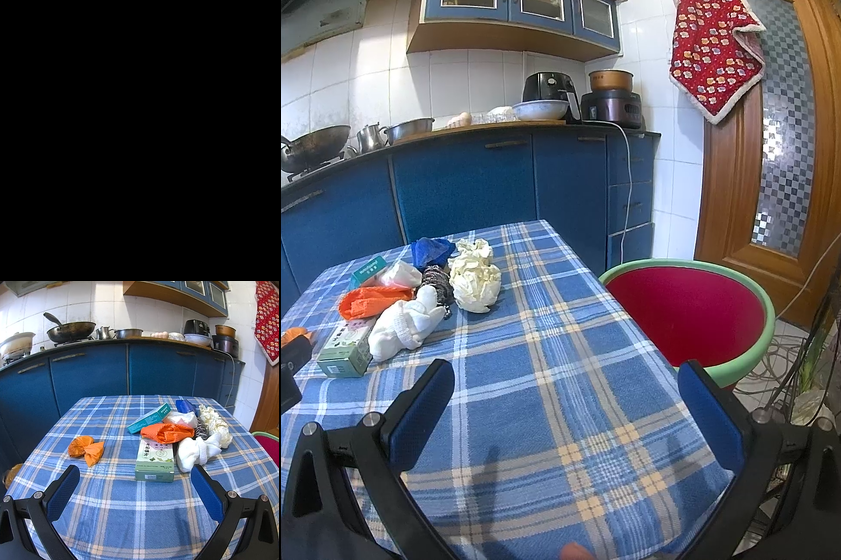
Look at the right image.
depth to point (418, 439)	6.8 centimeters
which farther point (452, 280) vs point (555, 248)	Point (555, 248)
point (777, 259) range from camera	91.0 centimeters
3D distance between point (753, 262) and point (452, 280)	126.3 centimeters
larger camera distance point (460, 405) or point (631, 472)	Point (460, 405)
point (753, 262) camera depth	100.9 centimeters
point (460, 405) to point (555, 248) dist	29.4 centimeters
